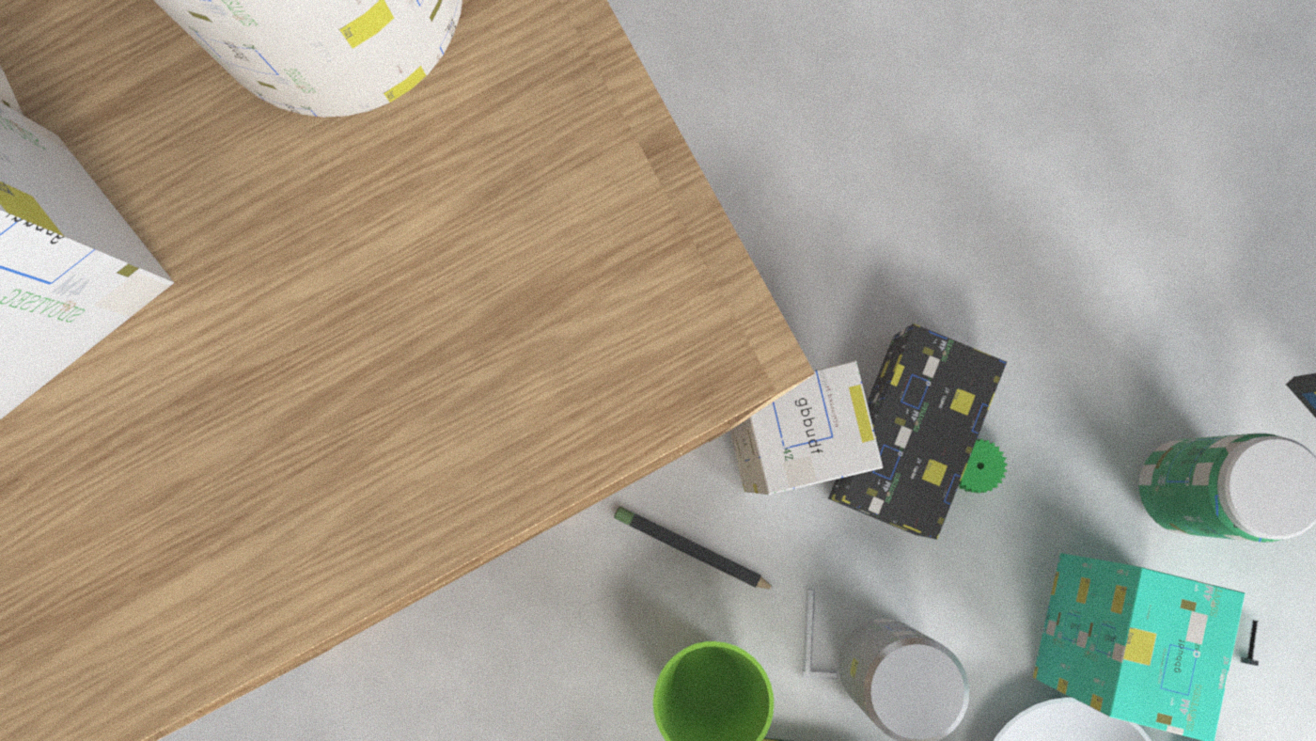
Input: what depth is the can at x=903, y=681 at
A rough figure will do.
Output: approx. 0.84 meters
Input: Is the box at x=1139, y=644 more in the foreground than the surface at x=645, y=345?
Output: no
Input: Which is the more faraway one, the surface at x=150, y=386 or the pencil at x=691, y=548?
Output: the pencil at x=691, y=548
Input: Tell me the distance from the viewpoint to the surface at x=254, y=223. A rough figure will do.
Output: approx. 0.44 meters
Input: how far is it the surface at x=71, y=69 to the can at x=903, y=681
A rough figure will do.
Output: approx. 0.60 meters
